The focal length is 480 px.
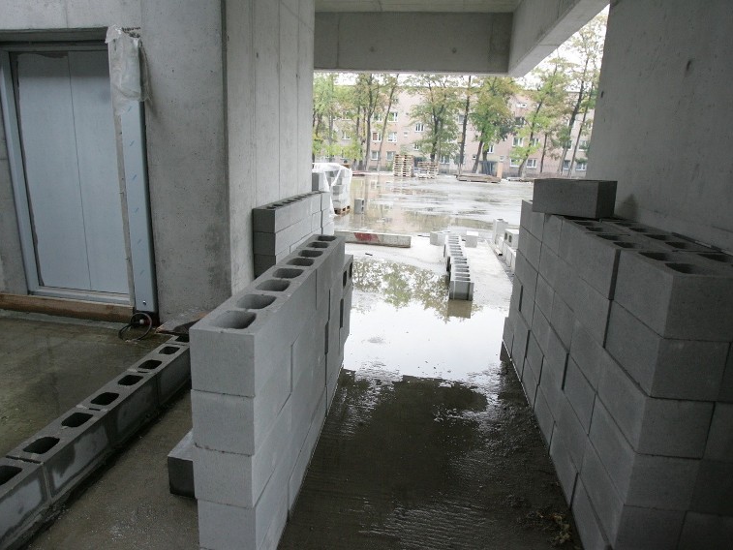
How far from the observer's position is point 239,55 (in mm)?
5208

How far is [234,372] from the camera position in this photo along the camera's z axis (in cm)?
202

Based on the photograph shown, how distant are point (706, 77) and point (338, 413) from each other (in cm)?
357

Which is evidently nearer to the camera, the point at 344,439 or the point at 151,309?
the point at 344,439

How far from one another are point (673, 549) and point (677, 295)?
1.37 metres

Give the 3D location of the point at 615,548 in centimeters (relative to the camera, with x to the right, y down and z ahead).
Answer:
(125, 138, 247)

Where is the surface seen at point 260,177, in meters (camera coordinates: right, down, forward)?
(-1.39, -1.28, 6.23)

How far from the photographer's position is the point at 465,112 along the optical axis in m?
43.5

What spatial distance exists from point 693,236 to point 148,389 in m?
4.14

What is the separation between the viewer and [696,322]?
2198 mm

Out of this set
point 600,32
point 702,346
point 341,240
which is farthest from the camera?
point 600,32

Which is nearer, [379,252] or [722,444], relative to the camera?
[722,444]

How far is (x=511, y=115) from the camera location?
42641 mm

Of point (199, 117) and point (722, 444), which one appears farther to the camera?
point (199, 117)

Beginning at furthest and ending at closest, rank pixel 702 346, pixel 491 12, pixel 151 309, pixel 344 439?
pixel 491 12
pixel 151 309
pixel 344 439
pixel 702 346

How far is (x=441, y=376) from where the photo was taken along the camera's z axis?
481 cm

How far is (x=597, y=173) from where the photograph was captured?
510 centimetres

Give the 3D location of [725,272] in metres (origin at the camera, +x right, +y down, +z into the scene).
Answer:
(1.68, -0.01, 2.30)

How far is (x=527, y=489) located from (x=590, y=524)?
0.52m

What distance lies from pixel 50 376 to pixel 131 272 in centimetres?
152

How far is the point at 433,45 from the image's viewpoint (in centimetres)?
1064

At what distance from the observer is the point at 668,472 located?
2.37 m

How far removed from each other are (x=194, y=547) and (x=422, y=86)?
4537 centimetres
